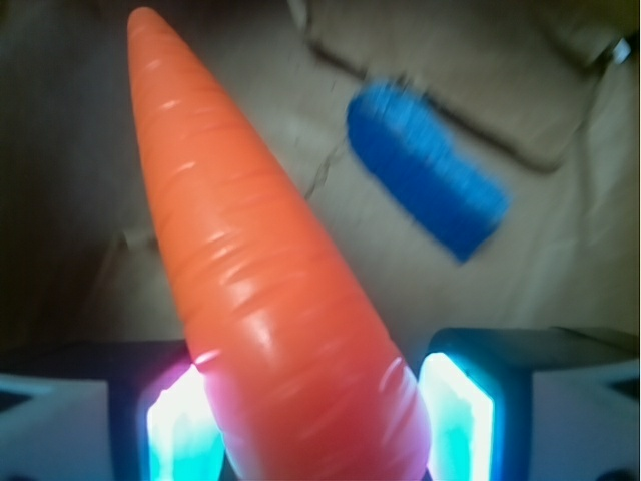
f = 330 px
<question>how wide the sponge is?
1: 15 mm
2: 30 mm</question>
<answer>2</answer>
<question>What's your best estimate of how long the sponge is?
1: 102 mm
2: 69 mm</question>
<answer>2</answer>
